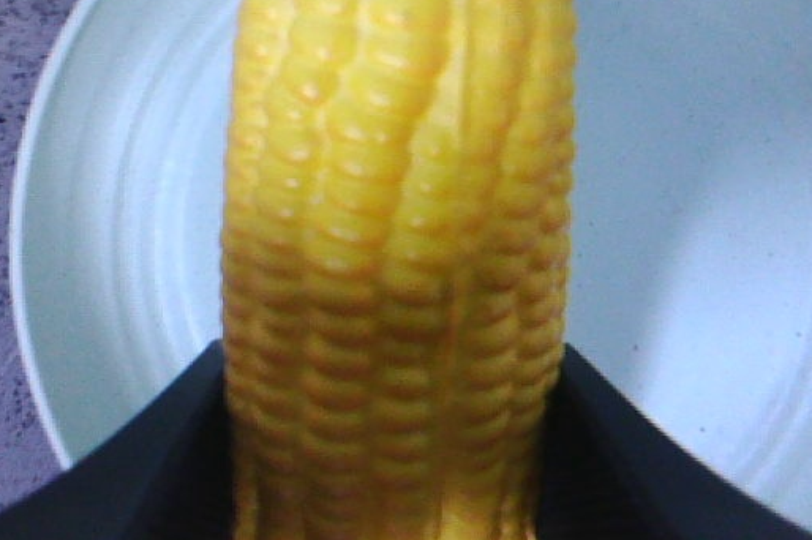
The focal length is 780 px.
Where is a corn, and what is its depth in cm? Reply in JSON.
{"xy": [400, 153], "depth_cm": 8.3}
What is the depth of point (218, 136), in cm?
18.0
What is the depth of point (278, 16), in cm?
8.5
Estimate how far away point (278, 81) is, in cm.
8.5
